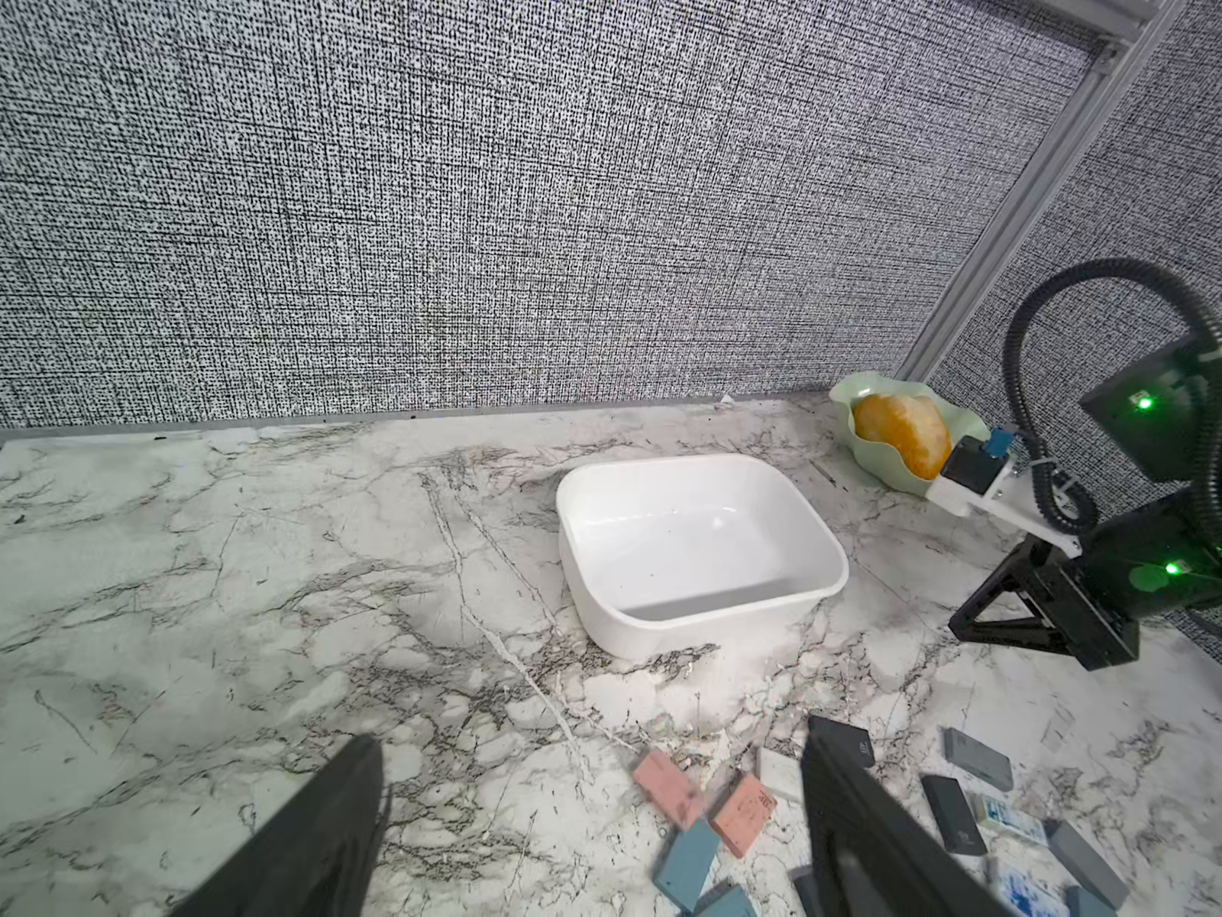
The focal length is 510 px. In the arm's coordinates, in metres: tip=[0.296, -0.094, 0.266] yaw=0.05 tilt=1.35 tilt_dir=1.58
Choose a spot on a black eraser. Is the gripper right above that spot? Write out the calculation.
Black eraser: pixel (945, 794)
Spot straight below the gripper: below the picture
Offset right in the picture: about 0.313 m
Offset up in the picture: about 0.101 m
Picture right, in the arm's axes = (cos(yaw), sin(yaw)) = (cos(0.05), sin(0.05)) = (0.999, 0.050)
Picture up, in the arm's axes = (-sin(yaw), cos(yaw)) = (-0.050, 0.999)
Move = offset right * picture right + offset up * picture up = 0.313 * (0.999, 0.050) + 0.101 * (-0.050, 0.999) = (0.308, 0.117) m
New position = tip + move = (0.296, -0.094) + (0.308, 0.117) = (0.604, 0.023) m
Length of the move = sqrt(0.308^2 + 0.117^2) = 0.329 m
Lined up (within 0.02 m)? 0.329 >= 0.02, so no
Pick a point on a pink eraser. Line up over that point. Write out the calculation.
Pink eraser: pixel (660, 778)
Spot straight below the gripper: below the picture
Offset right in the picture: about 0.102 m
Offset up in the picture: about 0.098 m
Picture right, in the arm's axes = (cos(yaw), sin(yaw)) = (cos(0.05), sin(0.05)) = (0.999, 0.050)
Picture up, in the arm's axes = (-sin(yaw), cos(yaw)) = (-0.050, 0.999)
Move = offset right * picture right + offset up * picture up = 0.102 * (0.999, 0.050) + 0.098 * (-0.050, 0.999) = (0.097, 0.103) m
New position = tip + move = (0.296, -0.094) + (0.097, 0.103) = (0.393, 0.009) m
Length of the move = sqrt(0.097^2 + 0.103^2) = 0.141 m
Lined up to begin with (within 0.02 m)? 0.141 >= 0.02, so no
